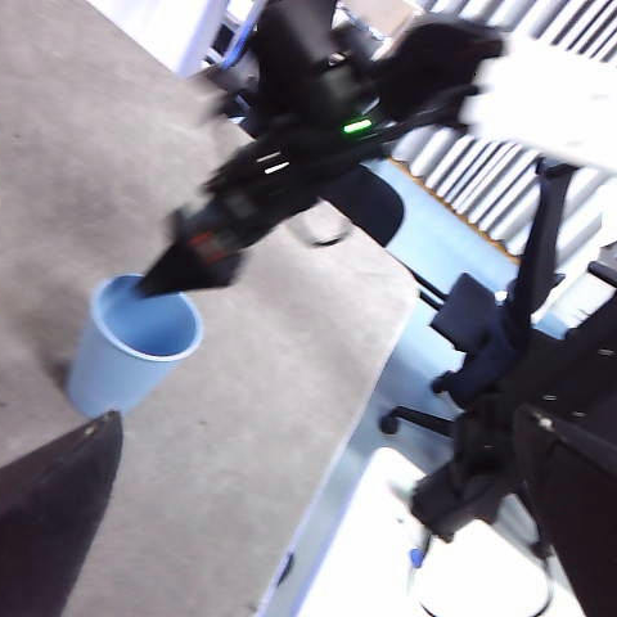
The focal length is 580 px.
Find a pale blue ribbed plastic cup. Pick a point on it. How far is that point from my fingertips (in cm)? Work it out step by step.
Where the fingertips would meet: pixel (318, 427), depth: about 13.3 cm
Pale blue ribbed plastic cup: pixel (136, 337), depth: about 48.7 cm
Forward = object depth - fingertip depth = 48.7 - 13.3 = 35.4 cm
Right of the fingertips: about -15.2 cm
Down from the fingertips: about -0.4 cm
Distance = sqrt(forward^2 + right^2 + down^2) = sqrt(35.4^2 + (-15.2)^2 + (-0.4)^2) = 38.5 cm
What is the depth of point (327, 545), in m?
0.540
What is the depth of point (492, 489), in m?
0.568
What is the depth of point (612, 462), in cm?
10.2
